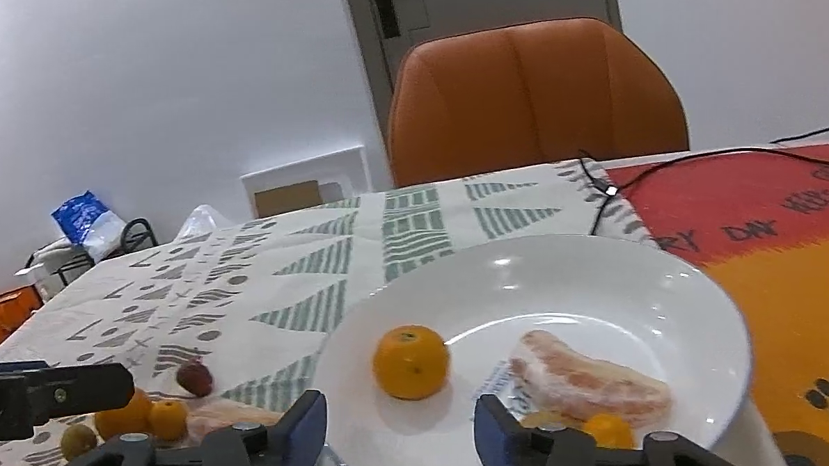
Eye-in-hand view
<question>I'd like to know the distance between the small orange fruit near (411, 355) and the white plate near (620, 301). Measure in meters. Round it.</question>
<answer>Close to 0.12 m.</answer>
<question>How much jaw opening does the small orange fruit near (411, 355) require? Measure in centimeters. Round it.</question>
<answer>Approximately 4 cm.</answer>
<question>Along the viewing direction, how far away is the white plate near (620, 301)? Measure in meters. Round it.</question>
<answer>Roughly 0.27 m.</answer>
